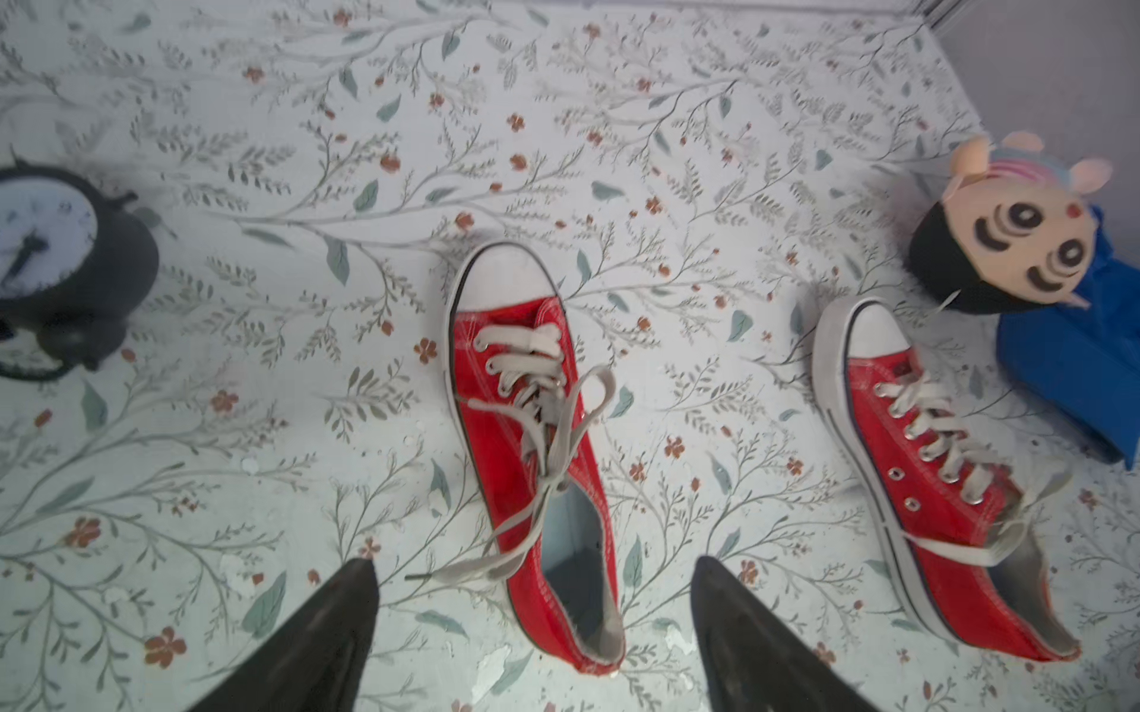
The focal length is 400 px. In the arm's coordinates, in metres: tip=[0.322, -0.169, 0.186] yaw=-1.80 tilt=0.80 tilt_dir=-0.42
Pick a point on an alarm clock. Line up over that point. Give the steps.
Alarm clock: pixel (77, 248)
Spot straight below the gripper: (499, 529)
Gap right in the picture ≈ -0.240 m
Gap up in the picture ≈ 0.141 m
Picture right, in the arm's axes = (cos(yaw), sin(yaw)) = (cos(-1.80), sin(-1.80)) = (-0.227, -0.974)
Picture up, in the arm's axes = (-sin(yaw), cos(yaw)) = (0.974, -0.227)
Move = gap right × picture right + gap up × picture up = -0.240 × (-0.227, -0.974) + 0.141 × (0.974, -0.227) = (0.192, 0.202) m
New position = tip + move = (0.322, -0.169) + (0.192, 0.202) = (0.514, 0.033) m
Length of the move = √(0.192² + 0.202²) = 0.279 m
Already lined up (within 0.02 m)? 0.279 ≥ 0.02, so no
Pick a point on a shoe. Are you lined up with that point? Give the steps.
Shoe: pixel (963, 557)
Spot straight below the gripper: (499, 529)
Gap right in the picture ≈ 0.310 m
Gap up in the picture ≈ -0.023 m
Picture right, in the arm's axes = (cos(yaw), sin(yaw)) = (cos(-1.80), sin(-1.80)) = (-0.227, -0.974)
Picture up, in the arm's axes = (-sin(yaw), cos(yaw)) = (0.974, -0.227)
Move = gap right × picture right + gap up × picture up = 0.310 × (-0.227, -0.974) + (-0.023) × (0.974, -0.227) = (-0.093, -0.297) m
New position = tip + move = (0.322, -0.169) + (-0.093, -0.297) = (0.229, -0.466) m
Length of the move = √((-0.093)² + (-0.297)²) = 0.311 m
Lined up (within 0.02 m)? 0.311 ≥ 0.02, so no
